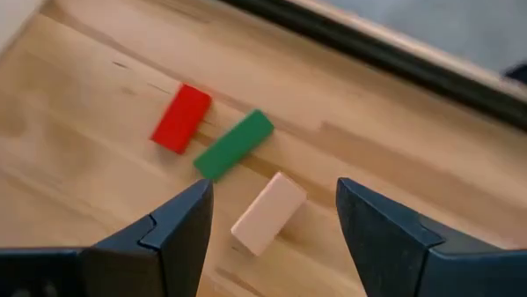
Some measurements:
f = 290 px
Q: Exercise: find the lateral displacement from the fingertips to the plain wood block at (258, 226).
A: 0.6 centimeters to the left
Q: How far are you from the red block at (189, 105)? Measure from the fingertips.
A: About 17.3 centimeters
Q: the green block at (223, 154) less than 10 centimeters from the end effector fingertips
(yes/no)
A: No
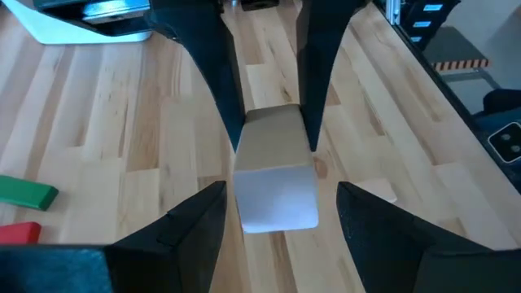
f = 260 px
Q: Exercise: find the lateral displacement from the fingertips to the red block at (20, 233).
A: 24.4 centimeters to the left
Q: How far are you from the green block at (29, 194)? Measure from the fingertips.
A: About 30.4 centimeters
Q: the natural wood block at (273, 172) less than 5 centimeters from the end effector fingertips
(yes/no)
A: Yes
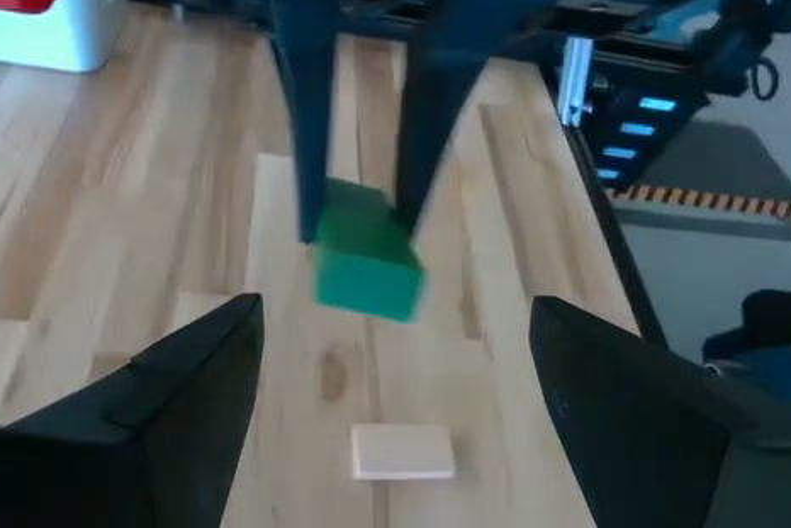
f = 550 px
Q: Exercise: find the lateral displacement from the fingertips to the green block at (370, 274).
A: 0.7 centimeters to the left
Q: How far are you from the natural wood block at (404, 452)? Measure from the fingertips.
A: About 25.4 centimeters
